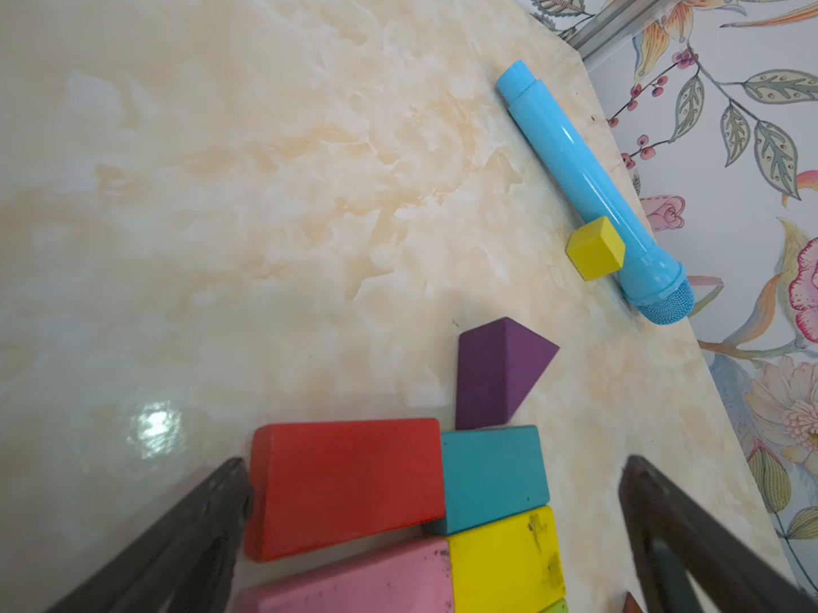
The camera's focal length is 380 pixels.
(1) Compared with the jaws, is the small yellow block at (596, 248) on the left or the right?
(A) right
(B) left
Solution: (A)
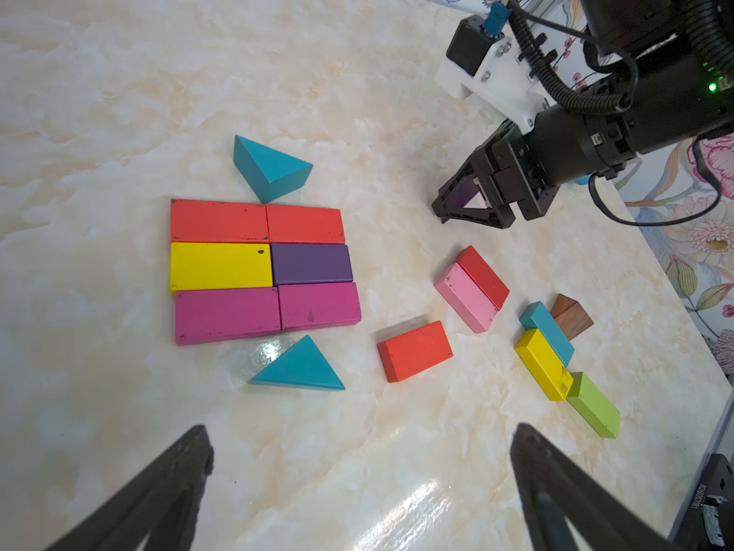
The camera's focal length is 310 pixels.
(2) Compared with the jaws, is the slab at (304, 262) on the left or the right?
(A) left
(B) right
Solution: (A)
